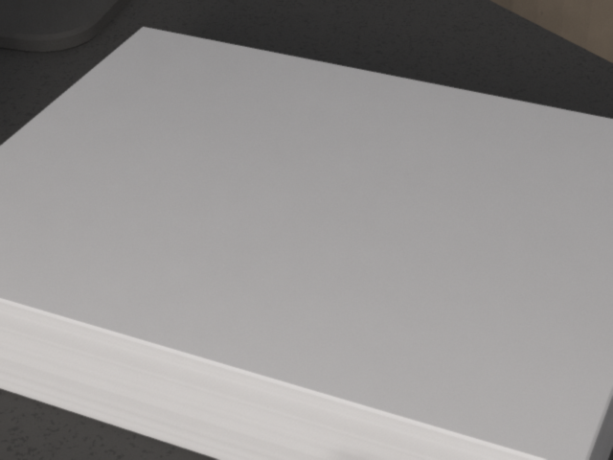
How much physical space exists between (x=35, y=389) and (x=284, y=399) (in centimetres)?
9.6

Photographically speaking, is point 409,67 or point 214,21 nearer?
point 409,67

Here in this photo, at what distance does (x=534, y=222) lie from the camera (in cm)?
42.3

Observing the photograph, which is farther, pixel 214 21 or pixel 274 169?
pixel 214 21

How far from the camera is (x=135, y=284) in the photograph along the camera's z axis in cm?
40.0

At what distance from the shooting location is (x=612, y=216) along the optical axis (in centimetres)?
42.5

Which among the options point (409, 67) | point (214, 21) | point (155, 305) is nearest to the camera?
point (155, 305)

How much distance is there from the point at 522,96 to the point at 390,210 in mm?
167

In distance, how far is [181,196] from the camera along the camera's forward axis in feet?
1.442

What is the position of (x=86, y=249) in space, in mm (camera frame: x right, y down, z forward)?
(-72, 6, 416)

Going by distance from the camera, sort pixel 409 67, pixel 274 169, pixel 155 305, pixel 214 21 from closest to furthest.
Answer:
1. pixel 155 305
2. pixel 274 169
3. pixel 409 67
4. pixel 214 21

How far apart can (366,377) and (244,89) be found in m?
0.173

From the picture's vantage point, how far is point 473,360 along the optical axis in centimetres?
36.8

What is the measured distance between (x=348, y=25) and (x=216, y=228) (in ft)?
0.782

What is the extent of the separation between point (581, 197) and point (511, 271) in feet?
0.164

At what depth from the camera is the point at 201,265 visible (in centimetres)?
40.7

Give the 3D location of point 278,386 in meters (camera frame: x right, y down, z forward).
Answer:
(-0.008, 0.045, 0.363)

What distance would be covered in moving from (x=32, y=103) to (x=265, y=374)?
260 mm

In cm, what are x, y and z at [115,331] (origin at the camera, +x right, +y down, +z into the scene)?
(-5.8, 3.1, 38.2)

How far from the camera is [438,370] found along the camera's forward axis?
0.365 m

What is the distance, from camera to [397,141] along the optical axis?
0.466 m

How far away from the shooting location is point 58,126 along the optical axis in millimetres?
479

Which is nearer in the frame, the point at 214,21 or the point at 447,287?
the point at 447,287
